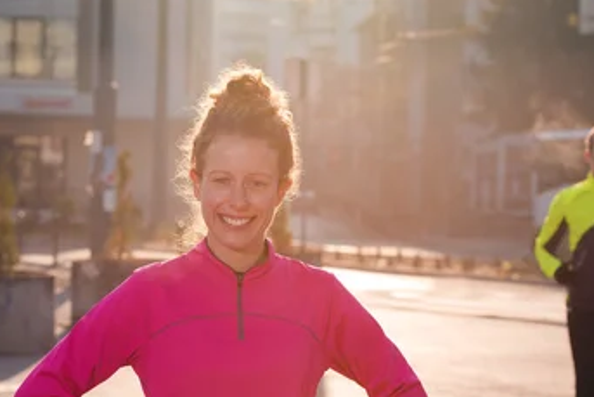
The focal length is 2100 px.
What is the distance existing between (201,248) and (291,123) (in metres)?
0.31

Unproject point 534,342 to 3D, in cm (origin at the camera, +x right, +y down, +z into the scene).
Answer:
(234, 142, 2075)

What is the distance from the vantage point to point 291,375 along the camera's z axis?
3895mm

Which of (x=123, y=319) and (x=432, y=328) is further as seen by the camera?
(x=432, y=328)

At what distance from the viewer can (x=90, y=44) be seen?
235ft

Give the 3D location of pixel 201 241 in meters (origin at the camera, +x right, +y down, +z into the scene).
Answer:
(-0.18, 0.08, 4.07)

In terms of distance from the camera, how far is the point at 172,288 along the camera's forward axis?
12.9ft

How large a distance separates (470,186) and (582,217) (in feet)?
220

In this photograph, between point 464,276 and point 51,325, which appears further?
point 464,276

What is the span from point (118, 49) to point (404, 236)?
16751mm

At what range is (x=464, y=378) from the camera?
16.6m

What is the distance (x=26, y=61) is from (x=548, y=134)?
2097 centimetres

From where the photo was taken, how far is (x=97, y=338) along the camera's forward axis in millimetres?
3923

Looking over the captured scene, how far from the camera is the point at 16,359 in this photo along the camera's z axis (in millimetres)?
17755

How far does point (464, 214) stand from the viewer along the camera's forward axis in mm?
67378

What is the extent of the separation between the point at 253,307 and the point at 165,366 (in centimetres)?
20

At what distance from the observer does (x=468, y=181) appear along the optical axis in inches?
3077

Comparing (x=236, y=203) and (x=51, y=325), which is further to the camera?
(x=51, y=325)

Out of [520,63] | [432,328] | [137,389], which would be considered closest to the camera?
[137,389]

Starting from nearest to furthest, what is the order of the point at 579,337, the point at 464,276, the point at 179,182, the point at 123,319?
the point at 123,319 → the point at 179,182 → the point at 579,337 → the point at 464,276

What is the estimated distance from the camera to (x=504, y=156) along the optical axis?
2465 inches

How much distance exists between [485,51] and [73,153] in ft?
47.9

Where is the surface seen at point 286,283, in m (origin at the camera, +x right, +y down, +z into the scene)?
(-0.02, 0.16, 3.96)
